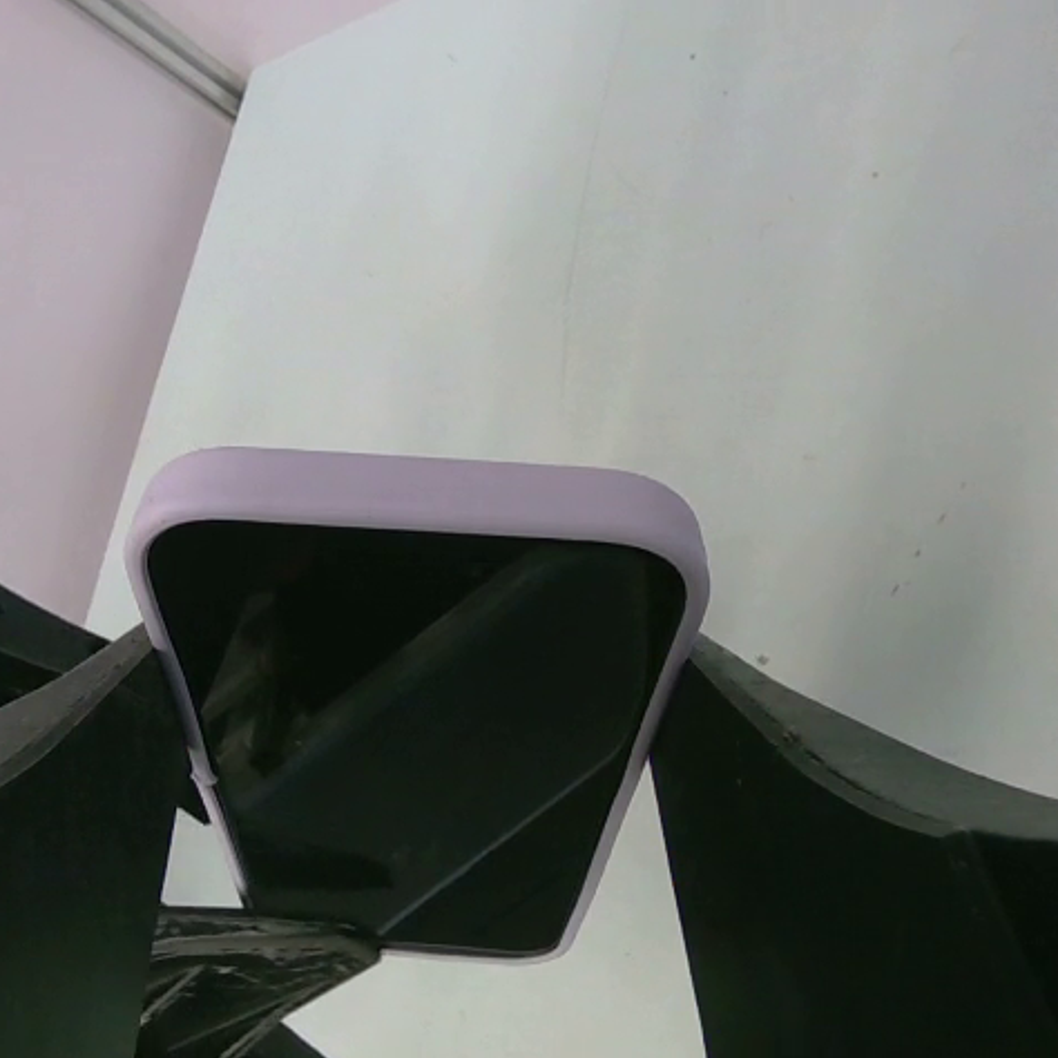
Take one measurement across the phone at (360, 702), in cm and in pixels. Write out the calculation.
Physical size ≈ 7.2 cm
Opposite edges: (175, 691), (656, 720)
Size in the image = √((656 − 175)² + (720 − 691)²) = 482 px
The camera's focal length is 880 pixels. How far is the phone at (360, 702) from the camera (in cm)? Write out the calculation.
Distance from the camera = focal length × physical size / size in the image = 880 × 7.2 / 482 = 13.1 cm
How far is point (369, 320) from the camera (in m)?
0.593
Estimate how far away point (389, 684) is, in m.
0.126
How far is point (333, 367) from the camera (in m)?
0.605
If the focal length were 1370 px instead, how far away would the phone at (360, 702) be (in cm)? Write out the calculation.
Distance from the camera = focal length × physical size / size in the image = 1370 × 7.2 / 482 = 20.5 cm
